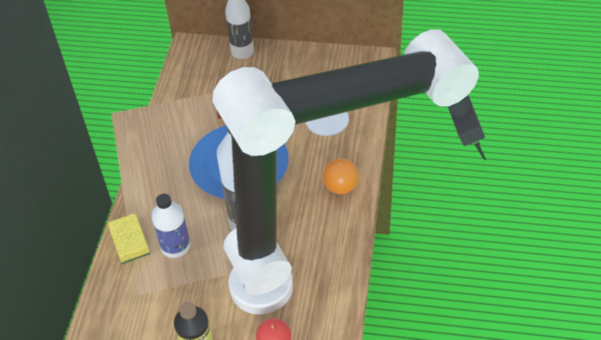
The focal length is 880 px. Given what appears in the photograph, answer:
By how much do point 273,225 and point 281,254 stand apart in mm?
96

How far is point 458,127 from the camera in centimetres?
172.3

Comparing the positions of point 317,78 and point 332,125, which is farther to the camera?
point 332,125

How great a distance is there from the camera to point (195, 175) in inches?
79.01

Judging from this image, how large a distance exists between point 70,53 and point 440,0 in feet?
4.994

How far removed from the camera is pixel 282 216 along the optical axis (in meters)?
1.945

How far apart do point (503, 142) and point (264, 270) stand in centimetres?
168.2

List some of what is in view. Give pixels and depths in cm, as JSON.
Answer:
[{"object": "bottle", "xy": [170, 227], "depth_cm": 180.2}]

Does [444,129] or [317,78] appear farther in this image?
[444,129]

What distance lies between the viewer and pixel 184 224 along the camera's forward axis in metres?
1.839

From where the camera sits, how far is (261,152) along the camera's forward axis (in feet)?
4.711

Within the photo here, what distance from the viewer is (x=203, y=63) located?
2.268 m

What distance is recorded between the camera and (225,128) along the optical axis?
2094mm

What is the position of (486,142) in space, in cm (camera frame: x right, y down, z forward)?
(66.3, -10.0, 314.8)

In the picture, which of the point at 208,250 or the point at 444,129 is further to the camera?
the point at 444,129

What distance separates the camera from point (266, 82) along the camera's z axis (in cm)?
142.9

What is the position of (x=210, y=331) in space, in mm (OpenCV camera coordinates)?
(-173, 310, 1696)

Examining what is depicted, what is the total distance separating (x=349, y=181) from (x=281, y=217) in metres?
0.169
